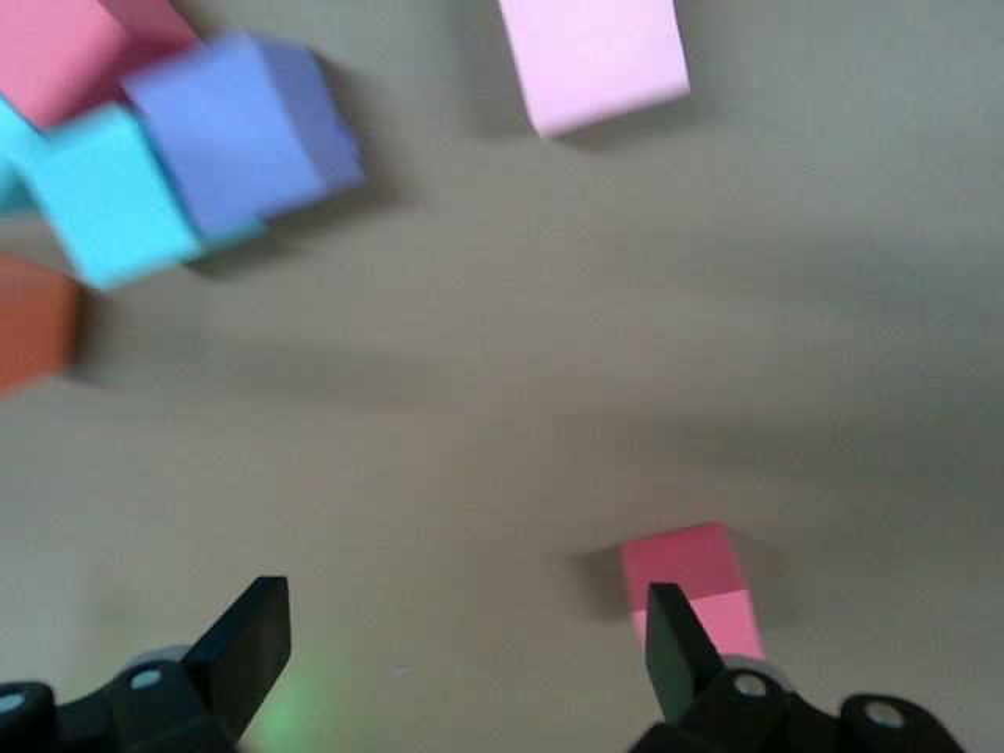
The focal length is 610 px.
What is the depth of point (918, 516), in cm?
34.8
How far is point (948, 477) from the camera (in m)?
0.337
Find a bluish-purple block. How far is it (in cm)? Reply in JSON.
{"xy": [253, 140], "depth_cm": 24.3}
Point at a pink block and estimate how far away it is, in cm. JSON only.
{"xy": [593, 58], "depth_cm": 22.1}
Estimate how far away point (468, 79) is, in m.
0.281
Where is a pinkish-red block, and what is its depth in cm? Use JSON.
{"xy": [695, 557], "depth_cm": 34.0}
